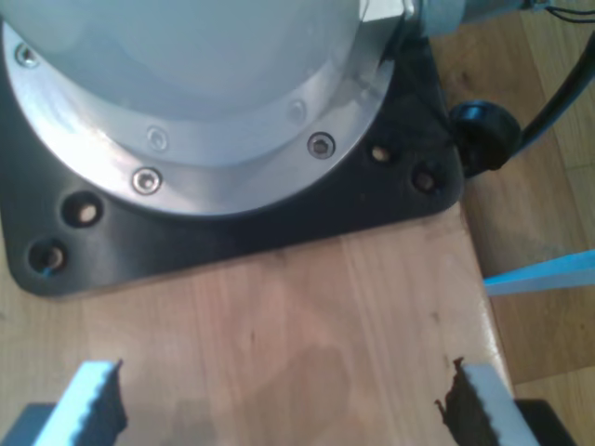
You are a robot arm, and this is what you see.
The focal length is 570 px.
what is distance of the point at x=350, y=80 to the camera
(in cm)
12.3 centimetres.
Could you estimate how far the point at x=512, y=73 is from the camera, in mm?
987 millimetres.
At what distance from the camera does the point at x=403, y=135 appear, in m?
0.173 metres.
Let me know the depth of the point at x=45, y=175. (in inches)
7.1 inches.
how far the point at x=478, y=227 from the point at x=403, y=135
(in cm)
79.9 centimetres.
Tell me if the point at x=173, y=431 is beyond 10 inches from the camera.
No.
